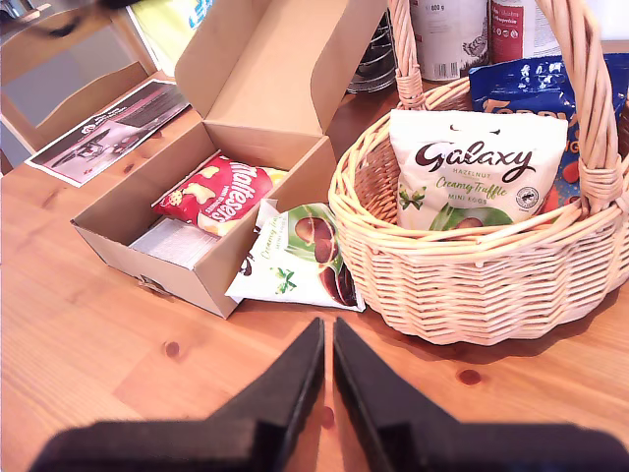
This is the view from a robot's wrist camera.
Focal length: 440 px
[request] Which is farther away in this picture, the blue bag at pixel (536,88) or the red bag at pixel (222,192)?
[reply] the red bag
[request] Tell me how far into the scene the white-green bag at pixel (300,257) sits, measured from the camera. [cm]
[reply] 36.9 cm
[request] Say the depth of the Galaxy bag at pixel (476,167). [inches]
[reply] 12.0 in
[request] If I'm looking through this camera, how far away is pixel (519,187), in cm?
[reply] 30.4 cm
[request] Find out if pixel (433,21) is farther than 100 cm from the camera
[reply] no
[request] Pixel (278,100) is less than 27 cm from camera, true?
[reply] no
